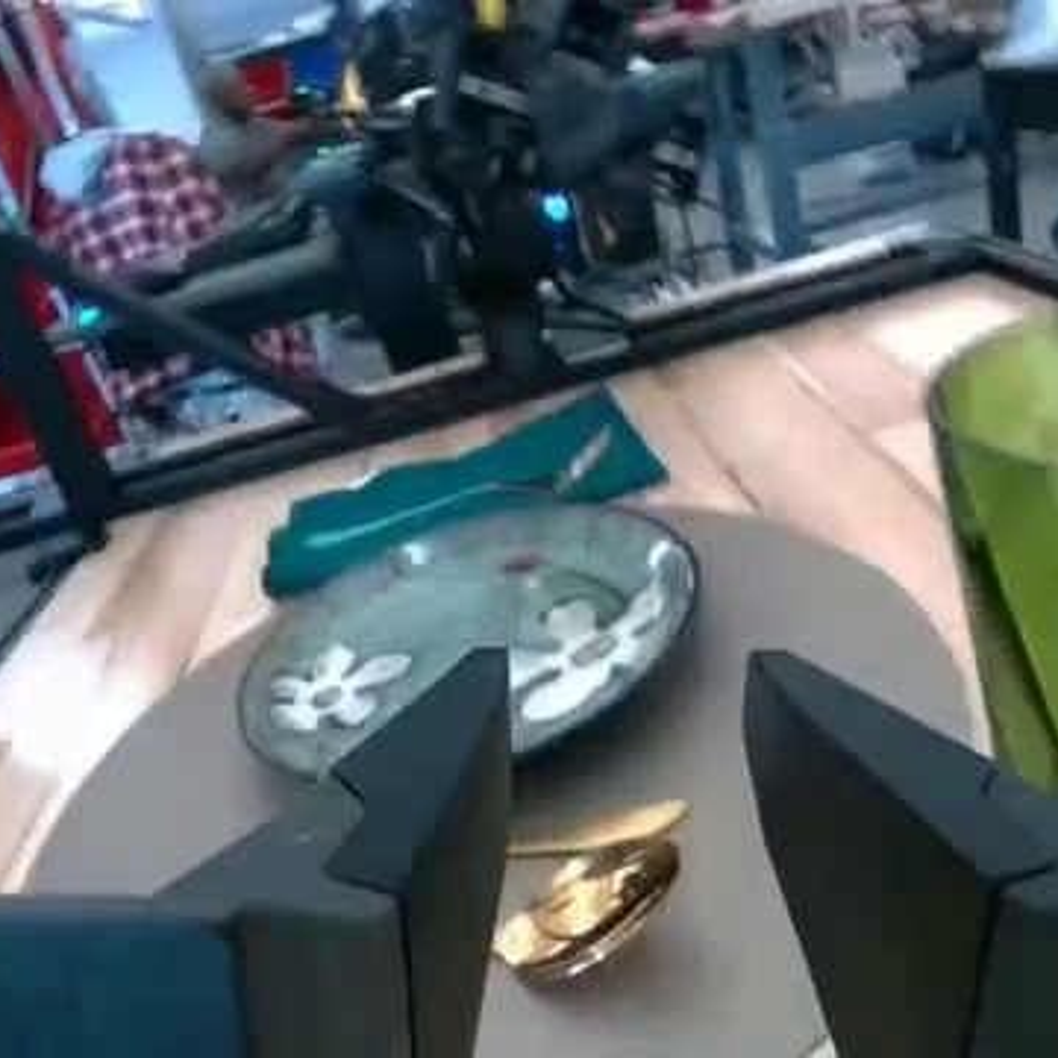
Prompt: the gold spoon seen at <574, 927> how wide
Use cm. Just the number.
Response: 2.8

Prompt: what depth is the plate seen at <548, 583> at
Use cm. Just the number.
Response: 48.0

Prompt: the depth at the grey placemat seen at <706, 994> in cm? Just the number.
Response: 25.9

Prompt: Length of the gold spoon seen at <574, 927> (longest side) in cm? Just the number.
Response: 5.7

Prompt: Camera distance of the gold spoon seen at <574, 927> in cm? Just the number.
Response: 27.5

